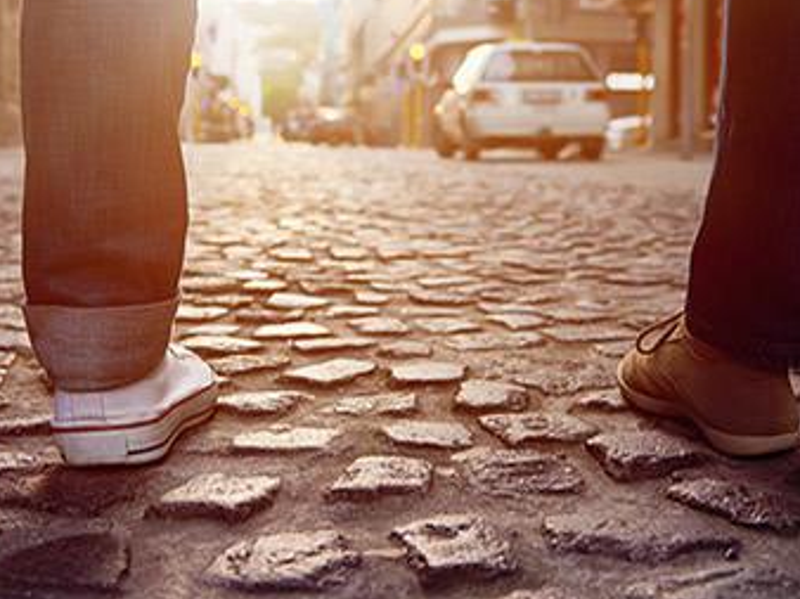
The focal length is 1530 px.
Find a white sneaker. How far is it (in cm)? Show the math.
Pixel: (136, 415)
Edge pixels: (60, 443), (216, 382)
Size in pixels = √((216 − 60)² + (443 − 382)²) = 168 px
Real size ≈ 17.3 cm
Distance from the camera = focal length × real size / size in pixels = 1530 × 17.3 / 168 = 157.6 cm
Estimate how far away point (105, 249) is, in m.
1.521
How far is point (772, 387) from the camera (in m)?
1.628
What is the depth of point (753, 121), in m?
1.580
